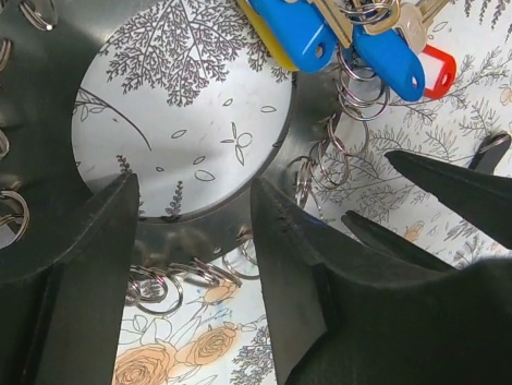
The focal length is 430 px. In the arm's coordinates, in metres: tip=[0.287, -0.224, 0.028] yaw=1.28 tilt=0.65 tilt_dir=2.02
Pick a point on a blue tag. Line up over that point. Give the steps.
Blue tag: at (307, 39)
Where the gripper would land: (177, 170)
Error right in the picture ≈ 0.041 m
Error up in the picture ≈ 0.047 m
Picture right, in the arm's axes = (cos(yaw), sin(yaw)) = (cos(1.28), sin(1.28)) = (0.287, 0.958)
Picture up, in the arm's axes = (-sin(yaw), cos(yaw)) = (-0.958, 0.287)
Move = error right × picture right + error up × picture up = 0.041 × (0.287, 0.958) + 0.047 × (-0.958, 0.287) = (-0.033, 0.053) m
Target = tip + move = (0.287, -0.224) + (-0.033, 0.053) = (0.254, -0.171) m
Length of the move = √((-0.033)² + 0.053²) = 0.062 m
Lined up before moving (within 0.02 m)? 0.062 ≥ 0.02, so no
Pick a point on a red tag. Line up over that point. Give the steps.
Red tag: at (438, 63)
Where the gripper would land: (177, 170)
Error right in the picture ≈ 0.134 m
Error up in the picture ≈ 0.023 m
Picture right, in the arm's axes = (cos(yaw), sin(yaw)) = (cos(1.28), sin(1.28)) = (0.287, 0.958)
Picture up, in the arm's axes = (-sin(yaw), cos(yaw)) = (-0.958, 0.287)
Move = error right × picture right + error up × picture up = 0.134 × (0.287, 0.958) + 0.023 × (-0.958, 0.287) = (0.016, 0.135) m
Target = tip + move = (0.287, -0.224) + (0.016, 0.135) = (0.303, -0.089) m
Length of the move = √(0.016² + 0.135²) = 0.136 m
Lined up before moving (within 0.02 m)? 0.136 ≥ 0.02, so no
